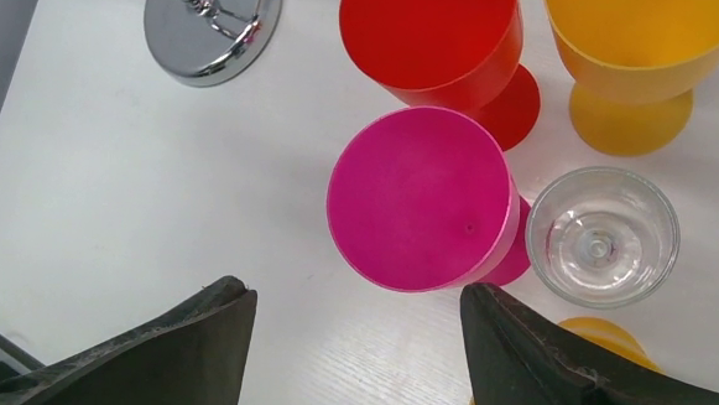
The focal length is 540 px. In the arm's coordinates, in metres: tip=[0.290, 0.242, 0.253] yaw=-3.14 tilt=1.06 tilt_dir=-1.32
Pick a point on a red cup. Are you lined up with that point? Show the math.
Red cup: pixel (428, 3)
Spot straight below the gripper: (436, 294)
Gap right in the picture ≈ -0.009 m
Gap up in the picture ≈ 0.144 m
Picture right, in the arm's axes = (cos(yaw), sin(yaw)) = (cos(-3.14), sin(-3.14)) = (-1.000, -0.002)
Picture up, in the arm's axes = (-sin(yaw), cos(yaw)) = (0.002, -1.000)
Move = gap right × picture right + gap up × picture up = -0.009 × (-1.000, -0.002) + 0.144 × (0.002, -1.000) = (0.009, -0.144) m
New position = tip + move = (0.290, 0.242) + (0.009, -0.144) = (0.299, 0.098) m
Distance to move = √(0.009² + (-0.144)²) = 0.144 m
Lined up (within 0.02 m)? 0.144 ≥ 0.02, so no
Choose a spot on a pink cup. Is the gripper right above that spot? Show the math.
Pink cup: pixel (425, 204)
Spot straight below the gripper: (436, 294)
Gap right in the picture ≈ -0.026 m
Gap up in the picture ≈ 0.050 m
Picture right, in the arm's axes = (cos(yaw), sin(yaw)) = (cos(-3.14), sin(-3.14)) = (-1.000, -0.002)
Picture up, in the arm's axes = (-sin(yaw), cos(yaw)) = (0.002, -1.000)
Move = gap right × picture right + gap up × picture up = -0.026 × (-1.000, -0.002) + 0.050 × (0.002, -1.000) = (0.026, -0.050) m
New position = tip + move = (0.290, 0.242) + (0.026, -0.050) = (0.316, 0.192) m
Distance to move = √(0.026² + (-0.050)²) = 0.056 m
Lined up (within 0.02 m)? 0.056 ≥ 0.02, so no
